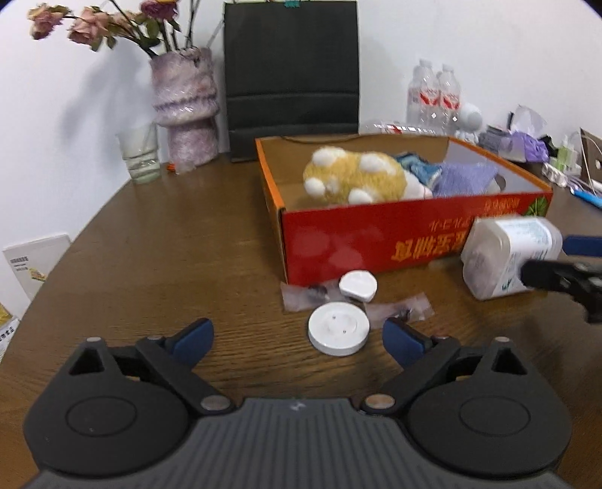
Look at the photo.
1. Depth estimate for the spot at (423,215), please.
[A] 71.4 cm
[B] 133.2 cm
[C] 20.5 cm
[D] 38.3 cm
C
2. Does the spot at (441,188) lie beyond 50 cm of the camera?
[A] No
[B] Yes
A
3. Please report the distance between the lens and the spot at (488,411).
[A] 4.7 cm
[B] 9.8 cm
A
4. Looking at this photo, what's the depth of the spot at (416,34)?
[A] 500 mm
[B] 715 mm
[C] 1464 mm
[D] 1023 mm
A
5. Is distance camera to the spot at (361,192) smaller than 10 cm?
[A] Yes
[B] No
B
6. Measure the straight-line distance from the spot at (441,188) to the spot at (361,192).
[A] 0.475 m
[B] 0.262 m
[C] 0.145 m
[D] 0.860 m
C
